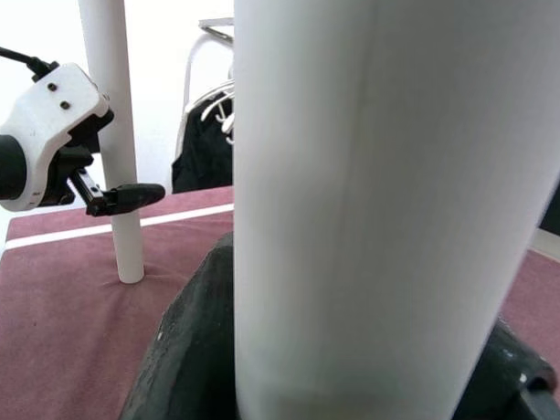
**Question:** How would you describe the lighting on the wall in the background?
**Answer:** Very bright, nearly washed out

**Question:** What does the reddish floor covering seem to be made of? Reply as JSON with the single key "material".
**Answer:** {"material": "carpet"}

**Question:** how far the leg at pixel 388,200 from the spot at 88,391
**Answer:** About 0.323 m.

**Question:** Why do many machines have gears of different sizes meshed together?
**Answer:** Different-sized gears let a machine trade speed for turning force, or the other way round.

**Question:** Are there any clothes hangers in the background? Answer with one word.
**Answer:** Yes

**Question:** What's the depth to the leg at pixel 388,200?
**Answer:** About 0.050 m.

